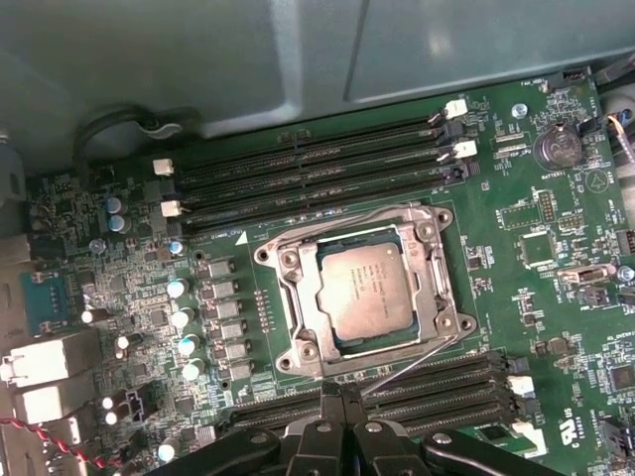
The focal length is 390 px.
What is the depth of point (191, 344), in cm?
18.9
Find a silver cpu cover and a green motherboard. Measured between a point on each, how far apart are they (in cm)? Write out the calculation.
Silver cpu cover: at (358, 293), depth ≈ 19.2 cm
Green motherboard: at (537, 240), depth ≈ 20.3 cm
Difference across the image ≈ 9.8 cm
Depth difference = 20.3 − 19.2 = 1.1 cm
Straight-line distance = √(difference across the image² + depth difference²) = √(9.8² + 1.1²) = 9.9 cm
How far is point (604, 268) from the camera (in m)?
0.189
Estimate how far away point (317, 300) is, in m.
0.193
